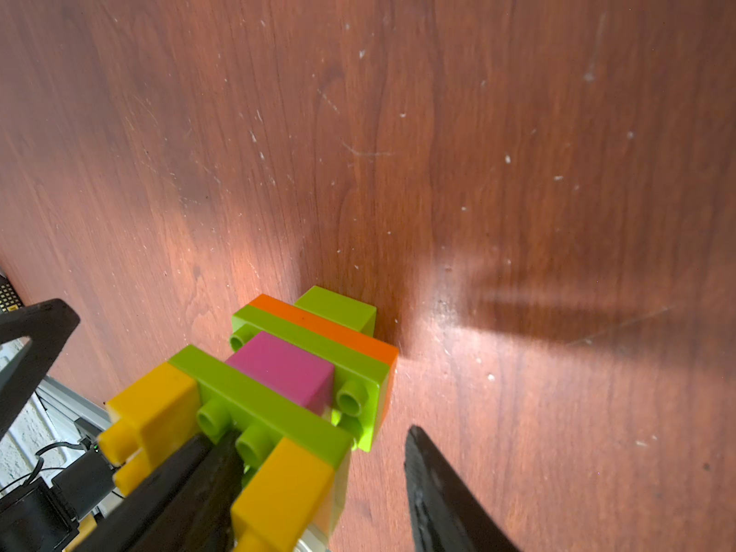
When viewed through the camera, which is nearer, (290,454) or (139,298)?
(290,454)

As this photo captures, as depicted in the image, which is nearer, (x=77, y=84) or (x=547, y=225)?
(x=547, y=225)

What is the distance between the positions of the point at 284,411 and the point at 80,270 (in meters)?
0.295

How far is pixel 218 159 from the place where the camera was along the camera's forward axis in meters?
0.137

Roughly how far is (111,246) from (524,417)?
10.76 inches

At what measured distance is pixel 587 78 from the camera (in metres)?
0.083

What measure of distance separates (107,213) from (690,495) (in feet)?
1.025

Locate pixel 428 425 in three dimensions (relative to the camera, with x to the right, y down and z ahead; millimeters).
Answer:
(25, 62, 144)

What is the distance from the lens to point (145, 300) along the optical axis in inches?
8.47

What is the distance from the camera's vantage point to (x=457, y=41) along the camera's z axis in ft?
0.291

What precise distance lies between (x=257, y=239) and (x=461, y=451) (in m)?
0.128

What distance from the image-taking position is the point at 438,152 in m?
0.101

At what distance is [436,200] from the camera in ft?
0.350

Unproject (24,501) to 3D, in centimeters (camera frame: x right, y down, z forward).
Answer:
(-42.0, 25.8, 32.7)

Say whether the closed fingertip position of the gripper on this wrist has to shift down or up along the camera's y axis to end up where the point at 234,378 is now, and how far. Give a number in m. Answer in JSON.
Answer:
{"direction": "up", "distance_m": 0.021}

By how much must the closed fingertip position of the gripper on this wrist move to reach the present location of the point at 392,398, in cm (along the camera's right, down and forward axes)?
(2.3, 0.4, 5.1)

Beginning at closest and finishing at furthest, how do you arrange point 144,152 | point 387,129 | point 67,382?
point 387,129
point 144,152
point 67,382

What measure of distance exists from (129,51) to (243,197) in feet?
0.290

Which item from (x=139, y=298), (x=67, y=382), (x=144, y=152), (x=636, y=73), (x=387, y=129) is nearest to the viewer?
(x=636, y=73)

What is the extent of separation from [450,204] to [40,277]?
442mm

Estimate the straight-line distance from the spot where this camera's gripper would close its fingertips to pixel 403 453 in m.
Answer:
0.076

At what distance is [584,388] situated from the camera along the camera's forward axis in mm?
111

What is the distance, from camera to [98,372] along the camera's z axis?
12.69 inches

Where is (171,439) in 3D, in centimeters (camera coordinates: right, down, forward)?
(-5.4, 4.2, 7.9)

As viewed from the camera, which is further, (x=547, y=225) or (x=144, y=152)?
(x=144, y=152)

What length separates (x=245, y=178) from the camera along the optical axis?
0.135 metres

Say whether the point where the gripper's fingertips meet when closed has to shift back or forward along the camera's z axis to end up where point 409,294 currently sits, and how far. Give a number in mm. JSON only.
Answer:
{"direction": "forward", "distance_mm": 28}
